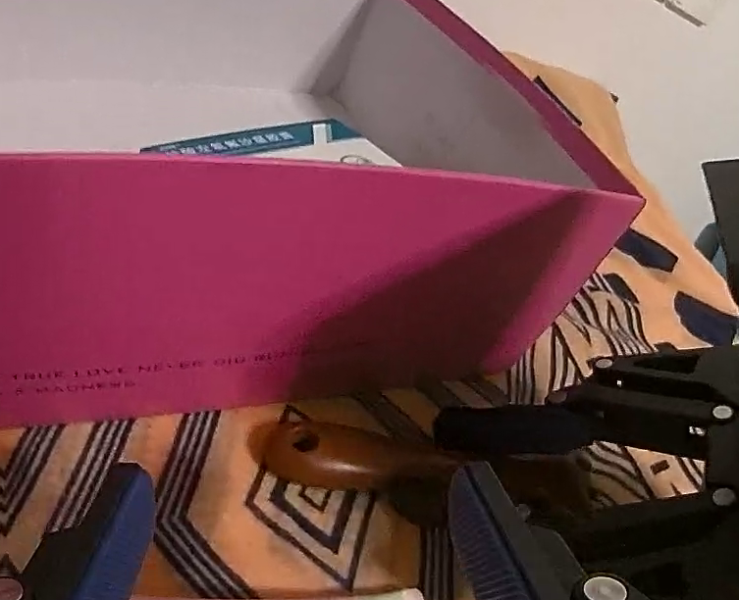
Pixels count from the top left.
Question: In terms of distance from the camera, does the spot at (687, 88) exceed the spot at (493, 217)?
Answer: yep

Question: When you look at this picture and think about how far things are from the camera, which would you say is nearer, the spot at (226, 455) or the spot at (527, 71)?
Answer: spot at (226, 455)

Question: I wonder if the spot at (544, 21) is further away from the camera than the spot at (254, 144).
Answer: yep

